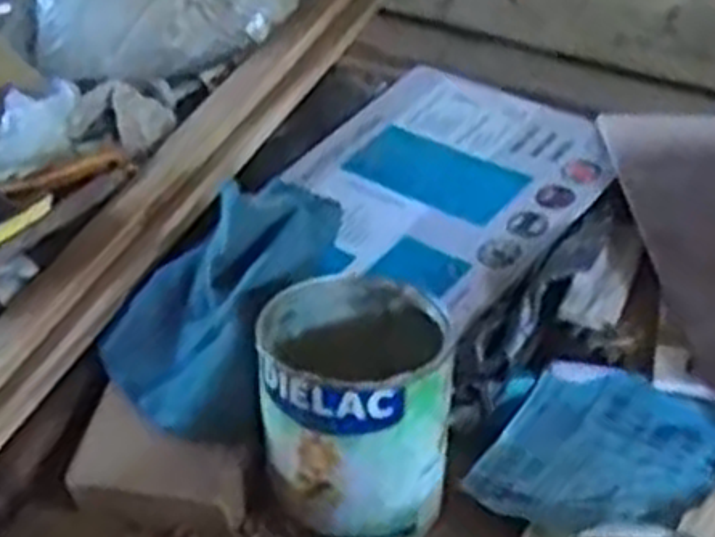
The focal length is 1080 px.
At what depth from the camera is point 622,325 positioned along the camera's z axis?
65.1 cm

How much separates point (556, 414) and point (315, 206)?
191 millimetres

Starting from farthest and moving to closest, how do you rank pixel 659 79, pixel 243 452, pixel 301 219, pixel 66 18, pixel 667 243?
pixel 659 79 > pixel 66 18 > pixel 667 243 > pixel 301 219 > pixel 243 452

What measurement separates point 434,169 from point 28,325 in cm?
31.1

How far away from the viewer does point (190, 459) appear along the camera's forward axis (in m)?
0.569

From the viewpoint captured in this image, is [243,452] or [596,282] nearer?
[243,452]

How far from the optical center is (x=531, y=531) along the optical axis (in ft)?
1.874

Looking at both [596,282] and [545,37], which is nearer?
[596,282]

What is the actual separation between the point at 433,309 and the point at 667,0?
2.137ft

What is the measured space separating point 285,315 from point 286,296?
1.1 cm

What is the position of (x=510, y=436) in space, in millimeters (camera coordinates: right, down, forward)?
(87, 97, 639)

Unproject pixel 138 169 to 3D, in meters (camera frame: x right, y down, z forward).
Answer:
(-0.166, -0.075, 0.815)

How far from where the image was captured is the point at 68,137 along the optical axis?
878mm

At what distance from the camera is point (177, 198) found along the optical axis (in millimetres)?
755

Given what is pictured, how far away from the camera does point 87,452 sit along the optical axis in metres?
0.571

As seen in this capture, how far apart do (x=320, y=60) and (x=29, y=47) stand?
11.92 inches

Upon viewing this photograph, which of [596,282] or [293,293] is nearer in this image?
[293,293]

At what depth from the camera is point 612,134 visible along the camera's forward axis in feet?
2.652

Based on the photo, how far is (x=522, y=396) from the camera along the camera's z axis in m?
0.661

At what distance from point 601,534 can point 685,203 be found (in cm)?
25.6

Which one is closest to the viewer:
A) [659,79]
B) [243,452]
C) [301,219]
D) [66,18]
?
[243,452]

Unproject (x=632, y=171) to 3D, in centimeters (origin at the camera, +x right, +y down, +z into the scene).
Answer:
(18.8, -6.7, 76.9)

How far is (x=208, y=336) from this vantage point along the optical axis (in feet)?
1.992
